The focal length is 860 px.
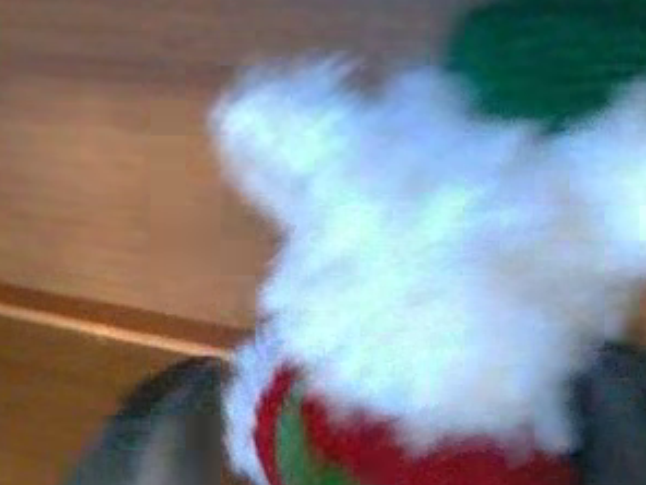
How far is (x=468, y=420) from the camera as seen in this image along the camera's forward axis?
0.350 ft

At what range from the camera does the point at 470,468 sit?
0.355 feet

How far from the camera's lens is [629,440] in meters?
0.092

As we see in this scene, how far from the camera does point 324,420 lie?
0.115 meters

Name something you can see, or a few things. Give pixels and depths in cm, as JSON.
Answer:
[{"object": "toy", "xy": [468, 333], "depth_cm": 9.9}]

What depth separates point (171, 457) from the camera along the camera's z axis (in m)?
0.092
